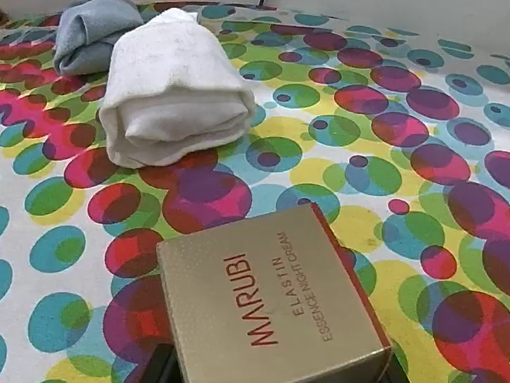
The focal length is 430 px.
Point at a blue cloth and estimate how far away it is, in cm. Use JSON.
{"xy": [93, 25], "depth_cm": 20.7}
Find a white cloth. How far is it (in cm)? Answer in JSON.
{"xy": [174, 98], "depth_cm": 16.1}
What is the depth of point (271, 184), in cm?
17.7
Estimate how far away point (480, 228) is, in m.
0.16
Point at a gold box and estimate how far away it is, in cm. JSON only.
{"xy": [280, 340], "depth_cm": 8.7}
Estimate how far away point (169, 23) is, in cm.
17.6
